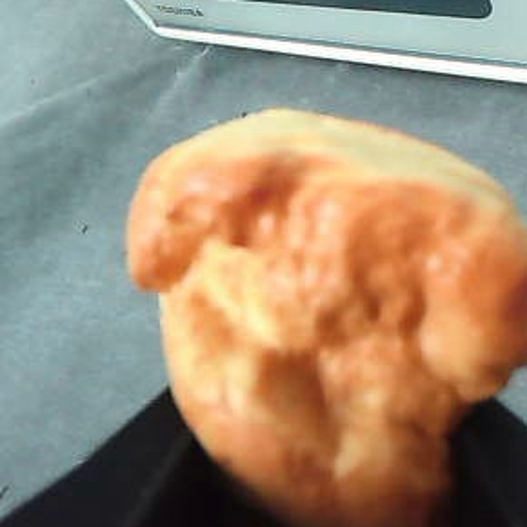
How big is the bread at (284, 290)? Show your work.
Real size ≈ 4.3 cm
Edges: (133, 197), (470, 404)
Apparent size = √((470 − 133)² + (404 − 197)²) = 395 px
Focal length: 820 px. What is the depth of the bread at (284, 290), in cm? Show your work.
Depth = focal length × real size / apparent size = 820 × 4.3 / 395 = 8.9 cm
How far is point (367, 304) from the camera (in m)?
0.084
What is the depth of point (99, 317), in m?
0.468
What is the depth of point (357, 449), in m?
0.082
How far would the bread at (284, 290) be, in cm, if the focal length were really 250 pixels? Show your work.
Depth = focal length × real size / apparent size = 250 × 4.3 / 395 = 2.7 cm
